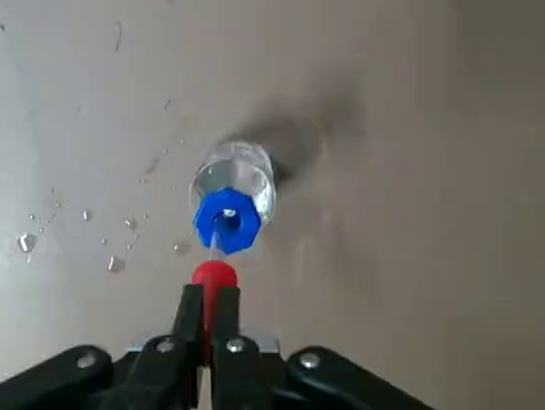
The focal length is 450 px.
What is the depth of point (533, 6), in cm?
31.3
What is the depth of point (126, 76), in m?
0.33
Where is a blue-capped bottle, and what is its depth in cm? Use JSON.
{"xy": [232, 188], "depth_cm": 24.5}
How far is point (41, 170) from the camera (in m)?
0.35
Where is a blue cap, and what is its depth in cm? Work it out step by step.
Location: (227, 213)
Edge pixels: (214, 191), (239, 250)
Span in pixels = √((239 − 214)² + (250 − 191)²) = 64 px
True span ≈ 3.5 cm
Distance from the camera = focal length × true span ÷ span in pixels = 450 × 3.5 ÷ 64 = 24.6 cm
